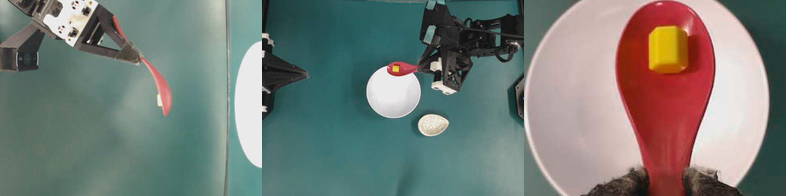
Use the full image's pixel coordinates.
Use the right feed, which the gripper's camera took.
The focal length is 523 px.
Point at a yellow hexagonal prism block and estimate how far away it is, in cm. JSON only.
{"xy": [667, 47], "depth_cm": 15.3}
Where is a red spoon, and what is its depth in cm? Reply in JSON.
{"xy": [664, 102], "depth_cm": 15.5}
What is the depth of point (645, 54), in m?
0.162
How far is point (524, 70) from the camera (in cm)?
39.2
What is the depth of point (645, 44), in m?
0.164
